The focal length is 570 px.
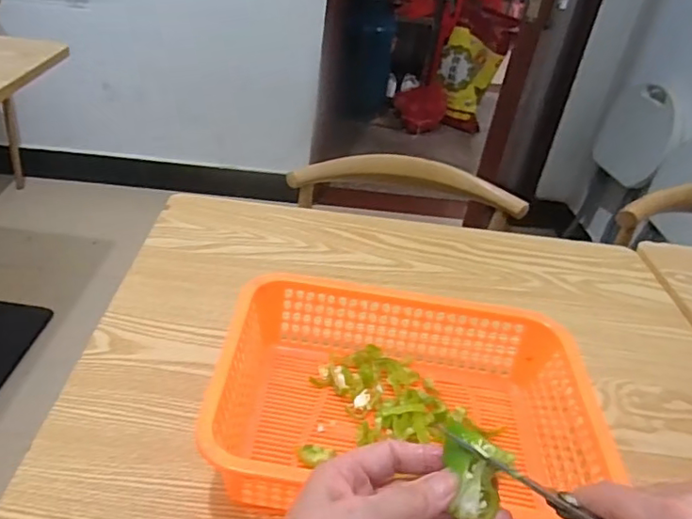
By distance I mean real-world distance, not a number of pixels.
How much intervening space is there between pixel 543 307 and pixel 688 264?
0.233 m

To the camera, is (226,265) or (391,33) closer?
(226,265)

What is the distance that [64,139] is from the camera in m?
2.009

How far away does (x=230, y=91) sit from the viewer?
79.98 inches

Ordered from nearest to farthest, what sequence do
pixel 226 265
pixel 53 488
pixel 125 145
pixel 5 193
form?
pixel 53 488, pixel 226 265, pixel 5 193, pixel 125 145

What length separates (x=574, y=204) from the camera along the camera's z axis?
208.8cm

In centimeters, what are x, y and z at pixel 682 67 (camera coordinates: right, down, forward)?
(89.8, -52.0, 160.3)

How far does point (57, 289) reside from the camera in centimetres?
196.4

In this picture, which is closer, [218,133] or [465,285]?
[465,285]

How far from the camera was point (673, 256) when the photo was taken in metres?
0.751

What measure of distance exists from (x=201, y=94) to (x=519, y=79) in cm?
121.1

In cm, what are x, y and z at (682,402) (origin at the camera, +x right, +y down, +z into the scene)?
(30.1, 12.9, 54.9)

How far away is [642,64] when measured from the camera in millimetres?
1749

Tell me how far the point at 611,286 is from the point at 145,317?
1.693 feet

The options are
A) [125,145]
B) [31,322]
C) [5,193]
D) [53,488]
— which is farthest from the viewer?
[125,145]

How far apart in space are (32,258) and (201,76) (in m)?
0.881

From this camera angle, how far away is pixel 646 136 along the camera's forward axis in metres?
1.721

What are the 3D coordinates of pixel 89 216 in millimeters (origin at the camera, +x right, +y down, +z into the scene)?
(-951, -159, 2044)

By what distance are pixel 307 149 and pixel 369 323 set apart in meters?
1.609

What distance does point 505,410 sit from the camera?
50.4 cm

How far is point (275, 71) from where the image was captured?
1960 millimetres

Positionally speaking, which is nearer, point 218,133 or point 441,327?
point 441,327

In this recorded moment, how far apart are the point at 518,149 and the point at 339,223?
1569mm
